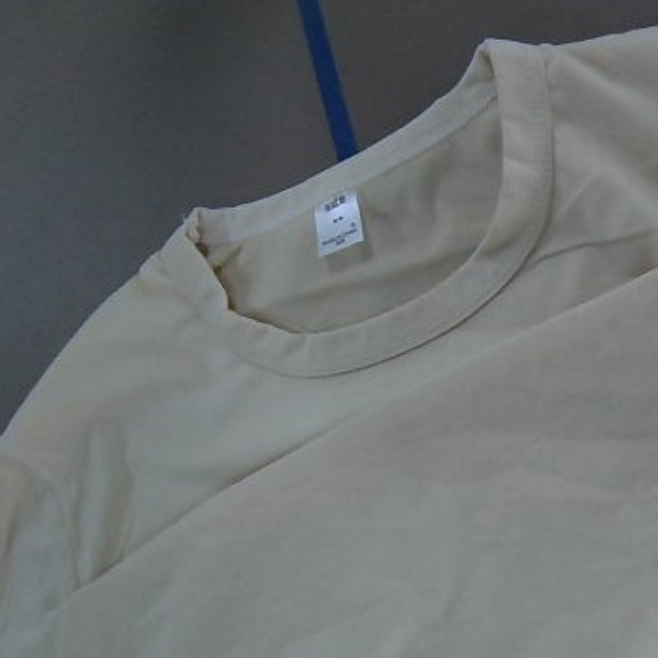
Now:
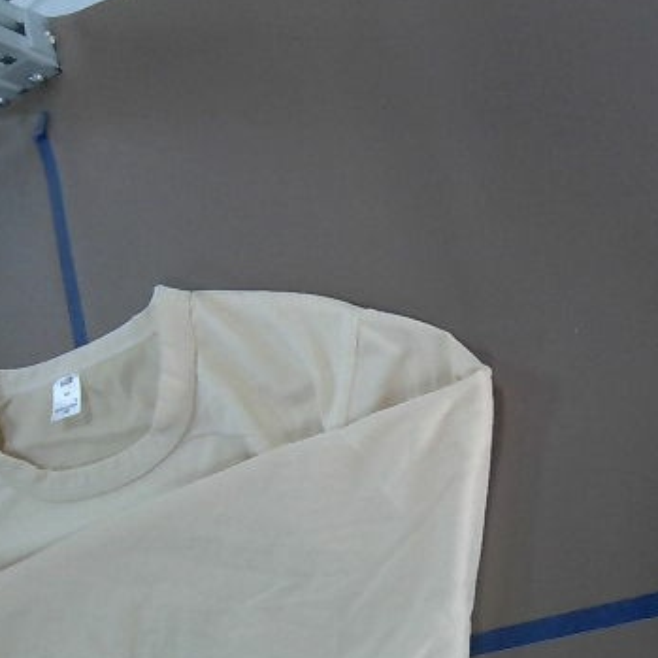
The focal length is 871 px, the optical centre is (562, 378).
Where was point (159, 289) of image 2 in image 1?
[488, 45]
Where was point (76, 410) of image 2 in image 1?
[355, 238]
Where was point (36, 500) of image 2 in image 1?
[289, 377]
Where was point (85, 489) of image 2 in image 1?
[368, 352]
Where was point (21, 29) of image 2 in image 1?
out of view
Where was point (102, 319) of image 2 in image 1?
[382, 115]
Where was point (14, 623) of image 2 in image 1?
[261, 552]
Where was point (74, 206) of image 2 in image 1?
out of view
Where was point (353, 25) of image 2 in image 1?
out of view
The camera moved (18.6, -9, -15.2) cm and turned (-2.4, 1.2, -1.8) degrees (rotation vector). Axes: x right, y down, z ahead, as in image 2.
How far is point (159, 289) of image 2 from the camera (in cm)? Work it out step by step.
In image 1: (488, 45)
Lens distortion: small
Without the rotation = (488, 45) rotated by (2.4, -1.2, 1.8) degrees = (479, -1)
Disparity in x = 479 - 159 = 320 px
Pixels from centre = 479 - 562 = -83 px
Depth = (focal length × move right - pixels from centre × move ahead) / disparity = (871 × 18.6 - (-83) × (-15.2)) / 320 = (16200.6 - 1261.6) / 320 = 14939 / 320 = 46.7 cm
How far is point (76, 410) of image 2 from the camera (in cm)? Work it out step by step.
In image 1: (355, 238)
Lens distortion: small
Without the rotation = (355, 238) rotated by (2.4, -1.2, 1.8) degrees = (339, 193)
Disparity in x = 339 - 76 = 263 px
Pixels from centre = 339 - 562 = -223 px
Depth = (focal length × move right - pixels from centre × move ahead) / disparity = (871 × 18.6 - (-223) × (-15.2)) / 263 = (16200.6 - 3389.6) / 263 = 12811 / 263 = 48.7 cm
